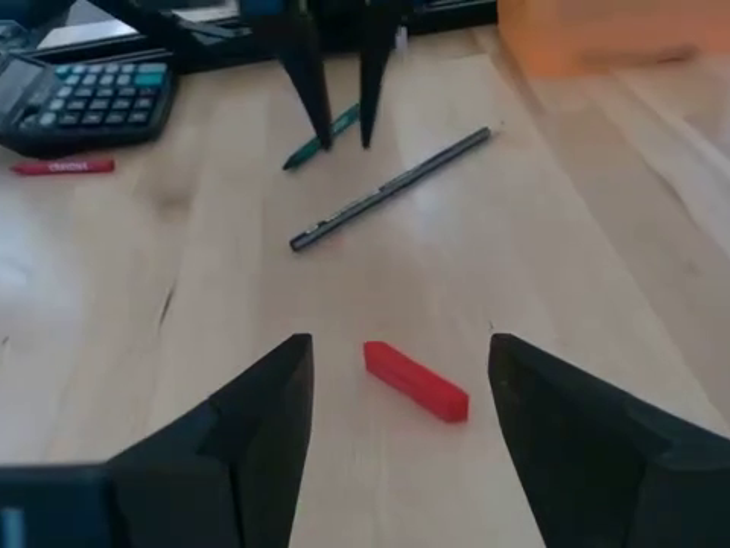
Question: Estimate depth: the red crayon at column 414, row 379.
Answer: Maybe 207 mm.

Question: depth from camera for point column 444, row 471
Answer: Roughly 191 mm from the viewpoint.

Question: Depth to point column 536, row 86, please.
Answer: 372 mm.

